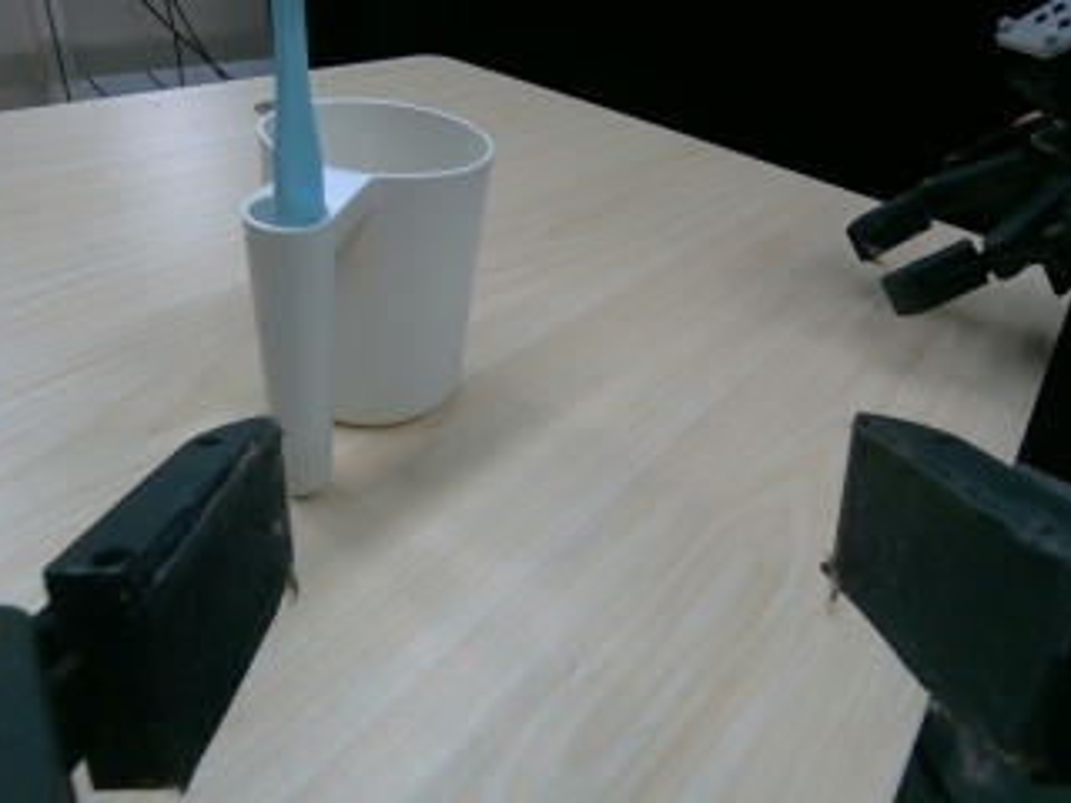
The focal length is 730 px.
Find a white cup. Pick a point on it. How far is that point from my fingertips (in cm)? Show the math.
Where the fingertips would meet: at (570, 450), depth ~ 11.4 cm
White cup: at (363, 276), depth ~ 22.5 cm
Ahead = object depth - fingertip depth = 22.5 - 11.4 = 11.1 cm
Right of the fingertips ~ -5.5 cm
Down from the fingertips ~ -4.6 cm
Straight-line distance = sqrt(ahead**2 + right**2 + down**2) = sqrt(11.1**2 + (-5.5)**2 + (-4.6)**2) = 13.2 cm
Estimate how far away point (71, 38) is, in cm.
140.8
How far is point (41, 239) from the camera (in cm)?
34.7
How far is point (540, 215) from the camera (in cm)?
44.4
